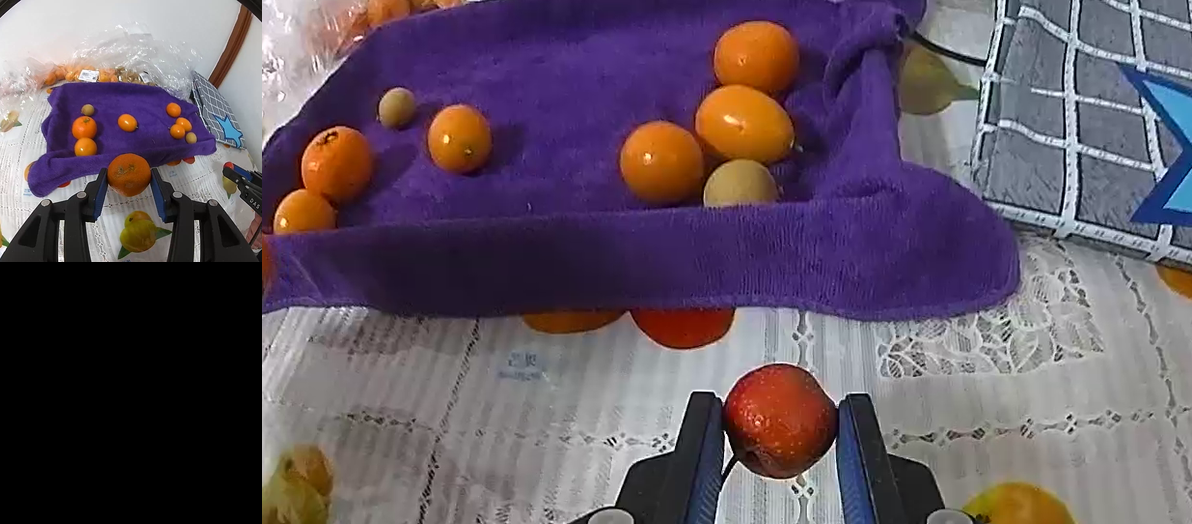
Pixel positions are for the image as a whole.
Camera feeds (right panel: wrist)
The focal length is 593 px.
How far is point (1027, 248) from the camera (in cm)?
20.5
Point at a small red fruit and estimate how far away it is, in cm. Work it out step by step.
Pixel: (781, 420)
Edge pixels: (745, 375), (810, 466)
Apparent size = sqrt((810 - 745)^2 + (466 - 375)^2) = 112 px
Real size ≈ 2.2 cm
Distance = focal length * real size / apparent size = 593 * 2.2 / 112 = 11.6 cm
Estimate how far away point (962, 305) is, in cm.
18.9
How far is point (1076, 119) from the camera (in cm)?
22.7
